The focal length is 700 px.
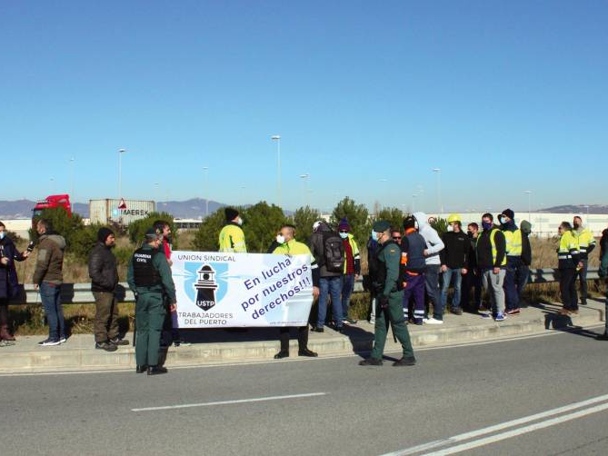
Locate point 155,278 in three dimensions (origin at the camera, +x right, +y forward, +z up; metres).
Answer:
(-2.07, 9.89, -0.70)

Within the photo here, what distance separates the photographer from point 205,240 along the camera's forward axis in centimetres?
3600

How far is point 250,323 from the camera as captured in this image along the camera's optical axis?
11543 millimetres

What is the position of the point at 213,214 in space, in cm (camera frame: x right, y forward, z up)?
(-501, 3897, 73)

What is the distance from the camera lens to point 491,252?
14008 millimetres

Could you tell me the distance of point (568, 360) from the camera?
1063cm

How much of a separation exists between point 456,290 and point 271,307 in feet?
17.5

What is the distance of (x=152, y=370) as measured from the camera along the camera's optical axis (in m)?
9.86

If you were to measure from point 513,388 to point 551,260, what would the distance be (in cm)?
2615

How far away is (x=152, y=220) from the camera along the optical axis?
37.3 meters

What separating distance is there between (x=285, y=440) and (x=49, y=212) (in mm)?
38622

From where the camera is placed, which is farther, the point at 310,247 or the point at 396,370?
the point at 310,247

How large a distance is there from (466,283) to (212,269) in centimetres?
655

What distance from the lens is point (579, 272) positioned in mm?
15524

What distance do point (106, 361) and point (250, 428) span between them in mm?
4315

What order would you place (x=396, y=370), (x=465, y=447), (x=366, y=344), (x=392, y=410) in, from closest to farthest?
(x=465, y=447) → (x=392, y=410) → (x=396, y=370) → (x=366, y=344)

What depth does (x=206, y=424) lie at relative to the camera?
7095 mm

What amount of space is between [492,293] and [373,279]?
16.2ft

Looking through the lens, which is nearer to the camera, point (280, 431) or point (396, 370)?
point (280, 431)

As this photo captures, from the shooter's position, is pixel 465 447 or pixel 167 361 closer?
pixel 465 447

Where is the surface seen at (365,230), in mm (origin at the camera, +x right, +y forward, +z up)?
(3070, 34824, -114)

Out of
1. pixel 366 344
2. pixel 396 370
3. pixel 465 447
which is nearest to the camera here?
pixel 465 447

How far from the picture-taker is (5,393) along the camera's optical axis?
8.70 m
